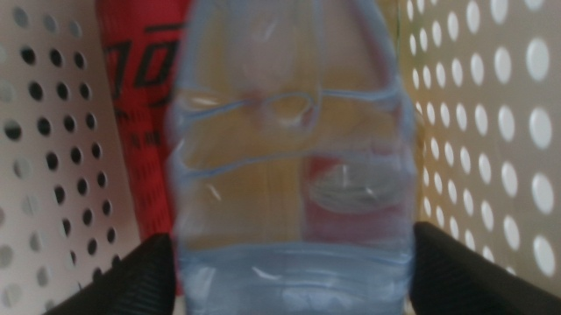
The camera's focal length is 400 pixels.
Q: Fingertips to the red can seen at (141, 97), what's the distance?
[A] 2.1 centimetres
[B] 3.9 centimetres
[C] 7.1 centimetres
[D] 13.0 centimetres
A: D
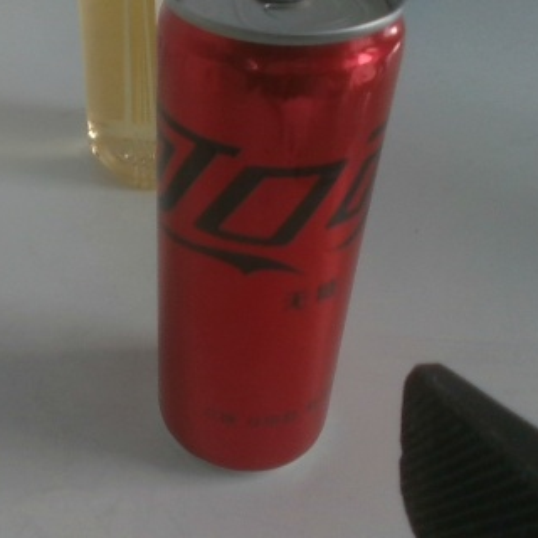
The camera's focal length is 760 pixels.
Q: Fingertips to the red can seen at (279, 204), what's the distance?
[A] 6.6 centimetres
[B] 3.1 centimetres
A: A
